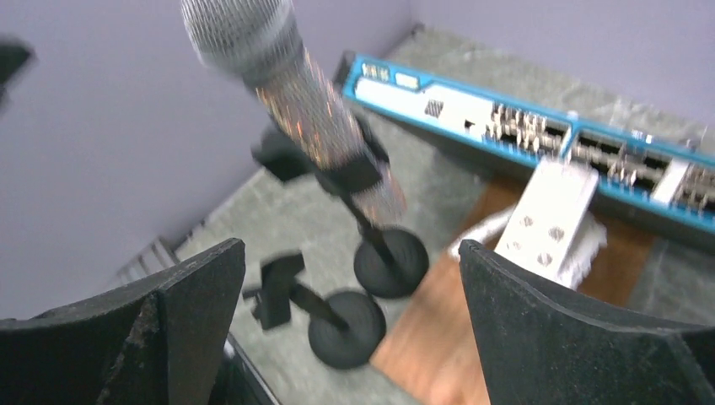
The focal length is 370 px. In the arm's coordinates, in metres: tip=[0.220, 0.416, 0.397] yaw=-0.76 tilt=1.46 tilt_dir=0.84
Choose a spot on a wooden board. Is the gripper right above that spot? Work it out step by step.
Wooden board: pixel (425, 356)
Spot straight below the gripper: (435, 376)
Gap right in the picture ≈ -0.011 m
Gap up in the picture ≈ 0.024 m
Picture right, in the arm's axes = (cos(yaw), sin(yaw)) = (cos(-0.76), sin(-0.76)) = (0.725, -0.689)
Picture up, in the arm's axes = (-sin(yaw), cos(yaw)) = (0.689, 0.725)
Move = gap right * picture right + gap up * picture up = -0.011 * (0.725, -0.689) + 0.024 * (0.689, 0.725) = (0.009, 0.025) m
Goal = tip + move = (0.220, 0.416) + (0.009, 0.025) = (0.229, 0.441) m
Length of the move = sqrt(0.009^2 + 0.025^2) = 0.027 m
Lined up (within 0.02 m)? 0.027 >= 0.02, so no
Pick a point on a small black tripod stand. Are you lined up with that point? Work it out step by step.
Small black tripod stand: pixel (346, 326)
Spot straight below the gripper: (435, 376)
Gap right in the picture ≈ -0.113 m
Gap up in the picture ≈ 0.062 m
Picture right, in the arm's axes = (cos(yaw), sin(yaw)) = (cos(-0.76), sin(-0.76)) = (0.725, -0.689)
Picture up, in the arm's axes = (-sin(yaw), cos(yaw)) = (0.689, 0.725)
Move = gap right * picture right + gap up * picture up = -0.113 * (0.725, -0.689) + 0.062 * (0.689, 0.725) = (-0.039, 0.123) m
Goal = tip + move = (0.220, 0.416) + (-0.039, 0.123) = (0.181, 0.539) m
Length of the move = sqrt((-0.039)^2 + 0.123^2) = 0.129 m
Lined up (within 0.02 m)? 0.129 >= 0.02, so no
